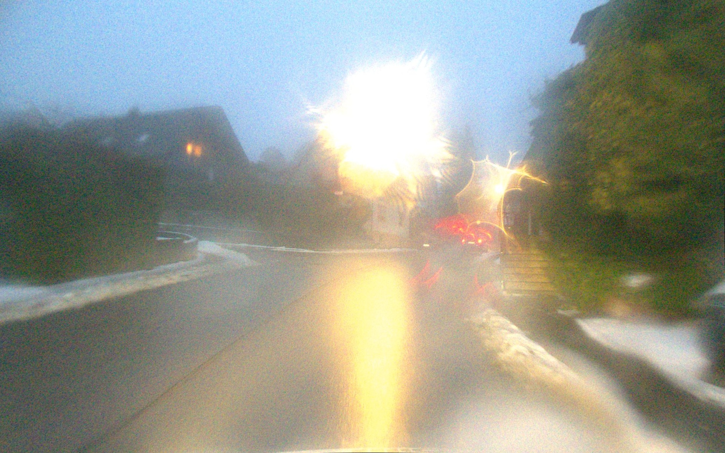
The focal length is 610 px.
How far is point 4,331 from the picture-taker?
862 centimetres

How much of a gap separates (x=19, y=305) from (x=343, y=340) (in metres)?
5.52

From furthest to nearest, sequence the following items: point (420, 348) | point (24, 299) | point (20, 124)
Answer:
point (20, 124), point (24, 299), point (420, 348)

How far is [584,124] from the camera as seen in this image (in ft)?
32.7

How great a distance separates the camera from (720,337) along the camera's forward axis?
605 cm

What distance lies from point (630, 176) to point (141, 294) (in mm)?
9862

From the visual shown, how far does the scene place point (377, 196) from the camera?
51214mm

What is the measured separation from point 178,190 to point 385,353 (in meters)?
33.1

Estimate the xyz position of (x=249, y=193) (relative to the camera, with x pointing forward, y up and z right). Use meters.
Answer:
(36.19, 1.65, -7.04)

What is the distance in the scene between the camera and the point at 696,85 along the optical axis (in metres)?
9.10

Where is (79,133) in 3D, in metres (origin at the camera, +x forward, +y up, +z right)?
(14.17, 1.97, -6.72)

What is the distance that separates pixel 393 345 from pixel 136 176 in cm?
1077

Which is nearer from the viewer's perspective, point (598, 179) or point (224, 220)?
point (598, 179)

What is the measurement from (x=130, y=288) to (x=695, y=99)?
11200 mm

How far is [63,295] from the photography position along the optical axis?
1143 cm

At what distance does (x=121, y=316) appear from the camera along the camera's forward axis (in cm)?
982

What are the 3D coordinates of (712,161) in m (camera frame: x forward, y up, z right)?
(8.91, 0.85, 5.03)

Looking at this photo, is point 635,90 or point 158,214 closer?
point 635,90

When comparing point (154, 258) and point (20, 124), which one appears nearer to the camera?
point (20, 124)

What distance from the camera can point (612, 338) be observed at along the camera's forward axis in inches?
340

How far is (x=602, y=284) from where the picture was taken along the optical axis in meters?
10.0

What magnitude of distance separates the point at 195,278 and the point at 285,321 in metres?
7.26

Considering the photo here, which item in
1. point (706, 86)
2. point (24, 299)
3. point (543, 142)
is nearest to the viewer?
point (706, 86)
